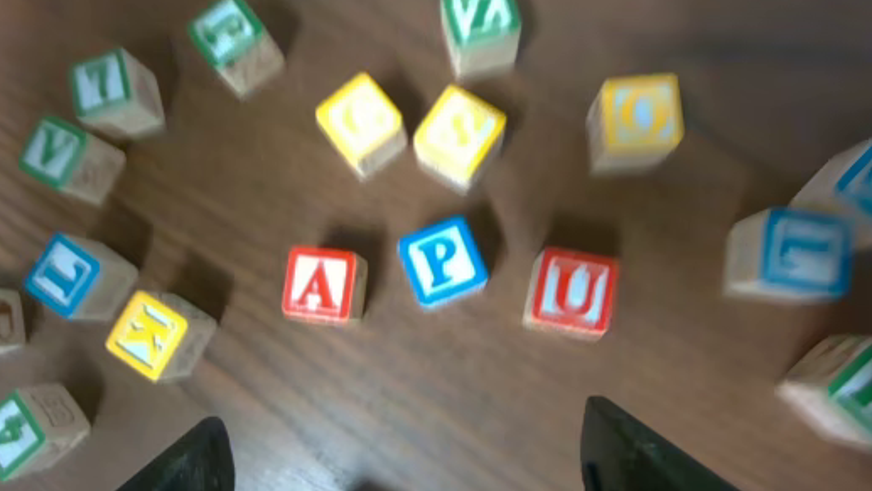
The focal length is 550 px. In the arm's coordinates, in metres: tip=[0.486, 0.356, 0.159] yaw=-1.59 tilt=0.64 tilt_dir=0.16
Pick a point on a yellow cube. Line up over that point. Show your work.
Yellow cube: at (360, 120)
Where the gripper would land: (438, 402)
Error right in the image ≈ -0.032 m
Error up in the image ≈ 0.122 m
Image right, in the arm's axes = (cos(yaw), sin(yaw)) = (cos(-1.59), sin(-1.59)) = (-0.019, -1.000)
Image up, in the arm's axes = (-sin(yaw), cos(yaw)) = (1.000, -0.019)
Move = error right × image right + error up × image up = -0.032 × (-0.019, -1.000) + 0.122 × (1.000, -0.019) = (0.123, 0.030) m
Target = tip + move = (0.486, 0.356) + (0.123, 0.030) = (0.609, 0.386) m
Length of the move = √(0.123² + 0.030²) = 0.127 m
Lined up already (within 0.02 m)? 0.127 ≥ 0.02, so no
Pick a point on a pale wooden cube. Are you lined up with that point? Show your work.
Pale wooden cube: at (113, 81)
Where the gripper would land: (438, 402)
Error right in the image ≈ -0.154 m
Error up in the image ≈ 0.149 m
Image right, in the arm's axes = (cos(yaw), sin(yaw)) = (cos(-1.59), sin(-1.59)) = (-0.019, -1.000)
Image up, in the arm's axes = (-sin(yaw), cos(yaw)) = (1.000, -0.019)
Move = error right × image right + error up × image up = -0.154 × (-0.019, -1.000) + 0.149 × (1.000, -0.019) = (0.152, 0.151) m
Target = tip + move = (0.486, 0.356) + (0.152, 0.151) = (0.638, 0.507) m
Length of the move = √(0.152² + 0.151²) = 0.214 m
Lined up (within 0.02 m)? 0.214 ≥ 0.02, so no
